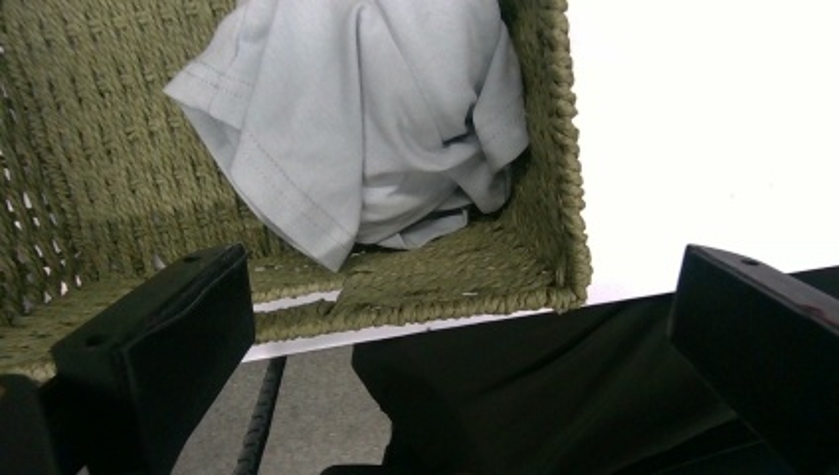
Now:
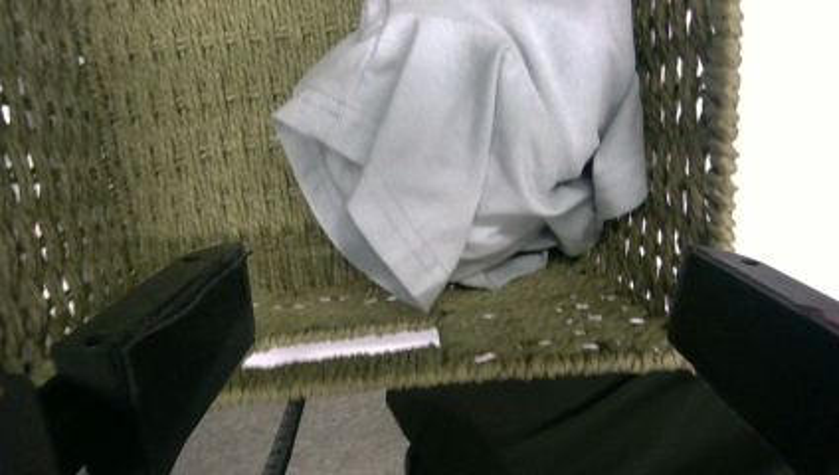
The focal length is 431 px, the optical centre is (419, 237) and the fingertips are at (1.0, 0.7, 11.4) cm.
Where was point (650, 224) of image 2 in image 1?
[533, 174]
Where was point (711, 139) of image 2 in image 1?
[551, 83]
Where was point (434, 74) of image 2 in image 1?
[299, 38]
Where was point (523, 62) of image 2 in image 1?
[382, 19]
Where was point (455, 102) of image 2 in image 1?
[323, 65]
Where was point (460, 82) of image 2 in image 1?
[325, 44]
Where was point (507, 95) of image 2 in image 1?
[369, 55]
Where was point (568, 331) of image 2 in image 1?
[455, 281]
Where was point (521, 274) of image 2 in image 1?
[443, 233]
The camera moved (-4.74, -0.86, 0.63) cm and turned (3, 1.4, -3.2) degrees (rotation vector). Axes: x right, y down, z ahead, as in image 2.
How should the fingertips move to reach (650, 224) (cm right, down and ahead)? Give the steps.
In image 1: (533, 174)
Lens distortion: small
Corrected for the turn = (533, 174) rotated by (-3, -1.4, 3.2) degrees = (524, 203)
Disparity in x = 524 - 650 = -126 px
Pixels from centre = 524 - 419 = 105 px
Depth = (focal length * move right - pixels from centre * move ahead) / disparity = (431 * (-4.74) - 105 * 0.63) / (-126) = (-2042.94 - 66.15) / (-126) = -2109.09 / (-126) = 16.7 cm
Right of the camera = (x - centre x) * depth / focal length = (650 - 419) * 16.7 / 431 = 9.0 cm
Down from the camera = (y - centre y) * depth / focal length = (224 - 237) * 16.7 / 431 = -0.5 cm
Offset = (right, down, depth) - fingertips = (9.0, -0.5, 16.7) - (1.0, 0.7, 11.4) = (8.0, -1.2, 5.3) cm
Is that point where the fingertips would close? no
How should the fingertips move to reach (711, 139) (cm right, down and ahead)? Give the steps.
In image 1: (551, 83)
Lens distortion: small
Corrected for the turn = (551, 83) rotated by (-3, -1.4, 3.2) degrees = (545, 116)
Disparity in x = 545 - 711 = -166 px
Pixels from centre = 545 - 419 = 126 px
Depth = (focal length * move right - pixels from centre * move ahead) / disparity = (431 * (-4.74) - 126 * 0.63) / (-166) = (-2042.94 - 79.38) / (-166) = -2122.32 / (-166) = 12.8 cm
Right of the camera: about 8.8 cm
Down from the camera: about -3.0 cm
Offset = (right, down, depth) - fingertips = (8.8, -3.0, 12.8) - (1.0, 0.7, 11.4) = (7.8, -3.7, 1.4) cm
Is that point where the fingertips would close? no
